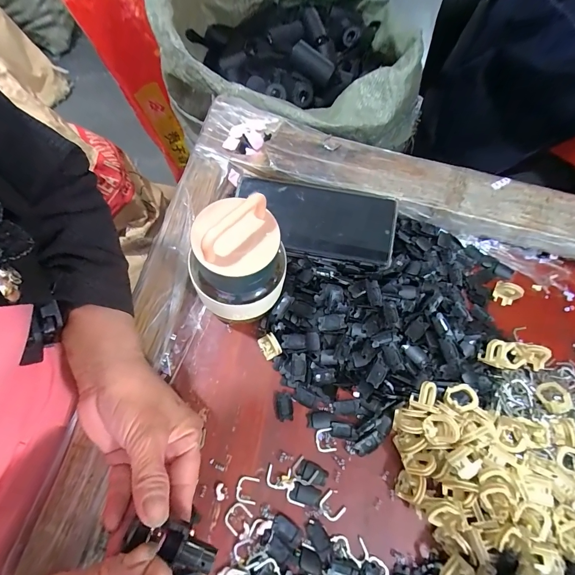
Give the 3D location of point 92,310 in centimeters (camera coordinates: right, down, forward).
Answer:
(-14.0, 1.7, 23.3)

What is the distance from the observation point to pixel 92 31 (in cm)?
59.2

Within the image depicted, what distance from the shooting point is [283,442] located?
0.277m

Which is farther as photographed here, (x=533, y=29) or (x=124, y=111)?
(x=124, y=111)

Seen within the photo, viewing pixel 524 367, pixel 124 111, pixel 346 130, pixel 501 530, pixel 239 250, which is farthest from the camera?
pixel 124 111

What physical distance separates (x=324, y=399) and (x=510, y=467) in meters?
0.150

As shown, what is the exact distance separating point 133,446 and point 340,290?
0.646 feet

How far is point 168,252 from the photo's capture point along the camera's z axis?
0.312 metres

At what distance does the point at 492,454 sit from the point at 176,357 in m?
0.274

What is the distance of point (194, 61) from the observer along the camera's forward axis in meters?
0.391

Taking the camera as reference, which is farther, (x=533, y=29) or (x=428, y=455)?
(x=533, y=29)

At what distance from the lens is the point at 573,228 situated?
33.4cm

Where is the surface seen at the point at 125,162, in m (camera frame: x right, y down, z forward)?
(-0.405, -0.312, 0.811)

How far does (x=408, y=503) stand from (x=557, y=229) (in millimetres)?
302

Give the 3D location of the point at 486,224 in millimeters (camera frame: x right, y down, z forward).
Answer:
(207, -65, 338)

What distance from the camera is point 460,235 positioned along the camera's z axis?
0.350m

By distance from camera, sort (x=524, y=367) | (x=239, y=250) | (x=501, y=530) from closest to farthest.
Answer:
(x=239, y=250) → (x=501, y=530) → (x=524, y=367)

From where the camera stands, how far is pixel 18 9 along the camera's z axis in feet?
4.165

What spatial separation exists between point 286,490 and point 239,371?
10.3 cm

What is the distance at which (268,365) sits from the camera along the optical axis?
29.8 centimetres

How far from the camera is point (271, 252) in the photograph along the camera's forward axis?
0.221 meters

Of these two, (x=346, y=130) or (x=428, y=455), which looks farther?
(x=346, y=130)

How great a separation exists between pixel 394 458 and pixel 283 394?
110mm
